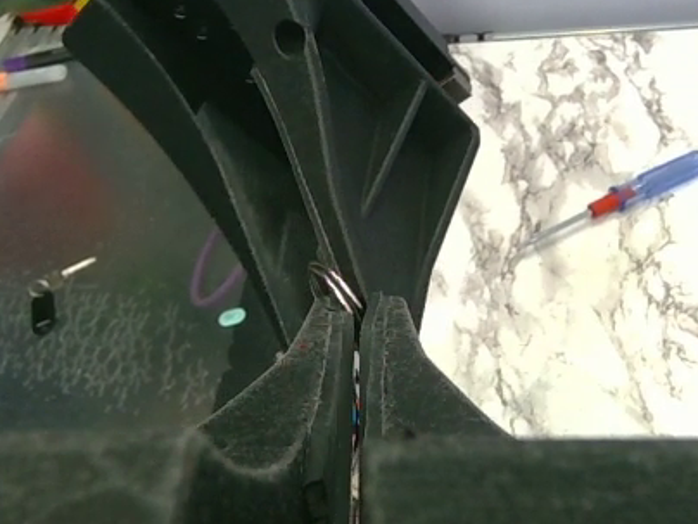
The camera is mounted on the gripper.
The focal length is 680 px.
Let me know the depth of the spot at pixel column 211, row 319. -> 603 mm.
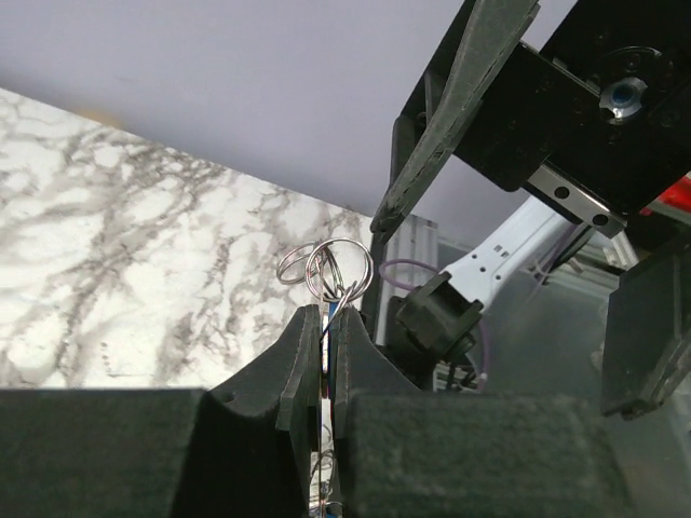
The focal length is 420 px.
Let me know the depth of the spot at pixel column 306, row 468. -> 82 mm.
